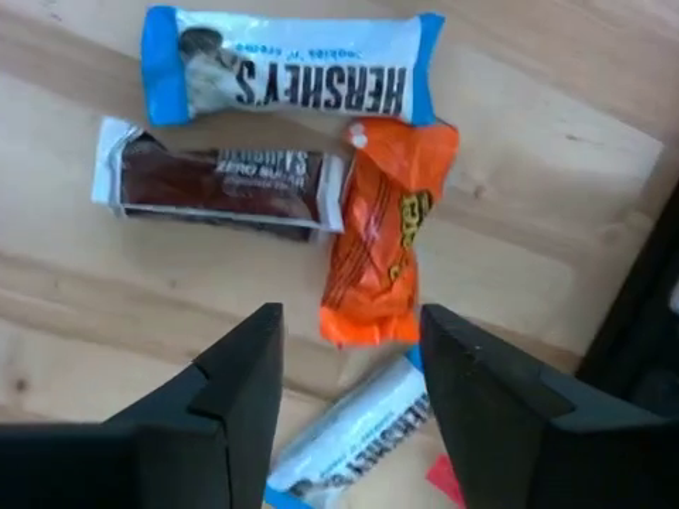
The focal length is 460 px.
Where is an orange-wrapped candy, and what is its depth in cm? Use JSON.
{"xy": [405, 154], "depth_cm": 14.5}
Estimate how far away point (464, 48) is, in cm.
15.3
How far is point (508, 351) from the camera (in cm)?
7.9
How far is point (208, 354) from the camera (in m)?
0.079
